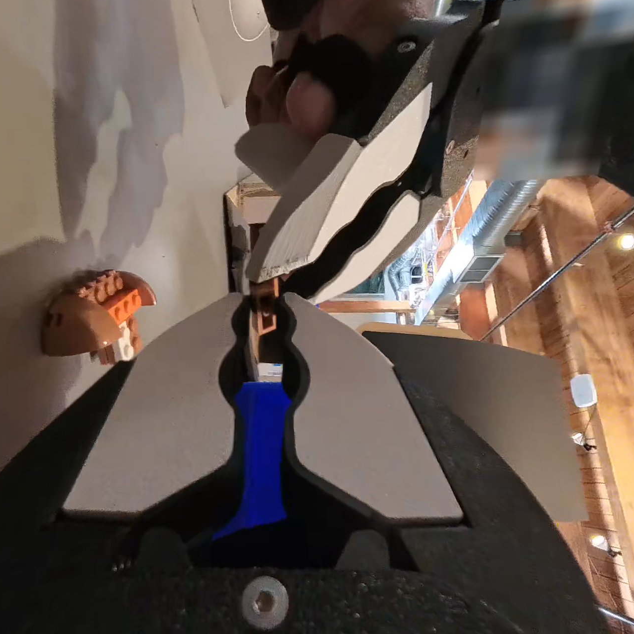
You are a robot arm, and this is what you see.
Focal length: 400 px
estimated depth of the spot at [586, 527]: 4.112 m
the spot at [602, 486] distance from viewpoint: 3.927 m
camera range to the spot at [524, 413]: 0.756 m
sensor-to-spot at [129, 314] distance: 0.156 m
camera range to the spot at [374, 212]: 0.177 m
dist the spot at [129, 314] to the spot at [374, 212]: 0.111 m
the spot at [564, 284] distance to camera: 3.842 m
